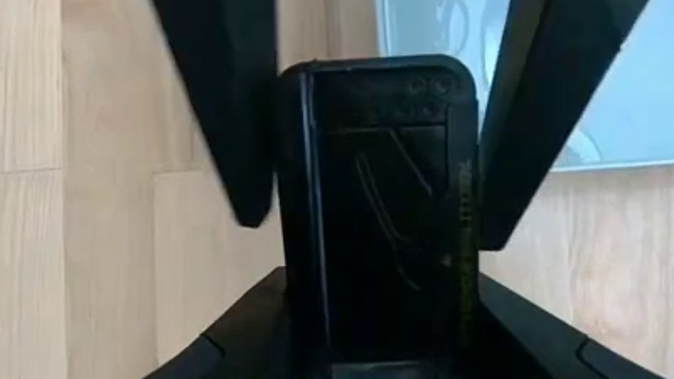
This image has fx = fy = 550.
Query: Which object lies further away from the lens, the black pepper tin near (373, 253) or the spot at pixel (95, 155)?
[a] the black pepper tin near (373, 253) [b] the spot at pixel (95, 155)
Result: [b] the spot at pixel (95, 155)
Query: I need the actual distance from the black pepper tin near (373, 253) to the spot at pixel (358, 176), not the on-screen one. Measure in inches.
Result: 0.5 inches
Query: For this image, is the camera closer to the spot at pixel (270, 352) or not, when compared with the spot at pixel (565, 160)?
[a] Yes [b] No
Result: [a] Yes
